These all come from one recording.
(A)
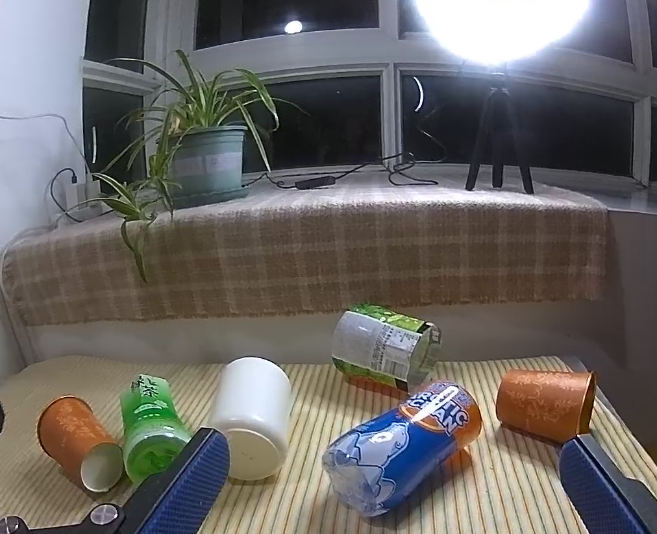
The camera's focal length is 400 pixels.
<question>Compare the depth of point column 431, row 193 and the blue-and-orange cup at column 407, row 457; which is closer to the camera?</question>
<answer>The blue-and-orange cup at column 407, row 457.</answer>
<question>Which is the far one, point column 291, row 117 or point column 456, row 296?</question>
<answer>Point column 291, row 117.</answer>
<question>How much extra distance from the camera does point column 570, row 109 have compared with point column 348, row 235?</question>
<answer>61.0 cm.</answer>
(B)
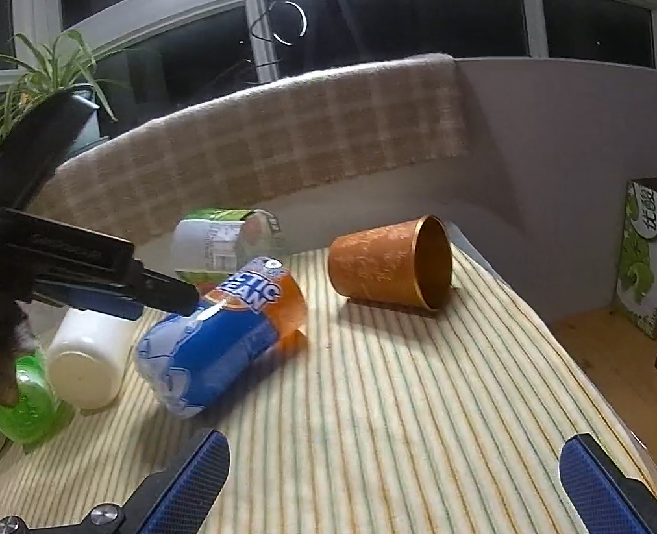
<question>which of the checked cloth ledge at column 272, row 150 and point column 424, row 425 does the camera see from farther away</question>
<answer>The checked cloth ledge at column 272, row 150.</answer>
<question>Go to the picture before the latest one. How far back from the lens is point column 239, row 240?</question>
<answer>47.4 cm.</answer>
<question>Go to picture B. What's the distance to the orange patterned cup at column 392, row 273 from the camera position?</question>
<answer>28.5 cm.</answer>
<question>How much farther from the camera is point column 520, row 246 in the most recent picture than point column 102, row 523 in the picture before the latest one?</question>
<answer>46.9 cm.</answer>
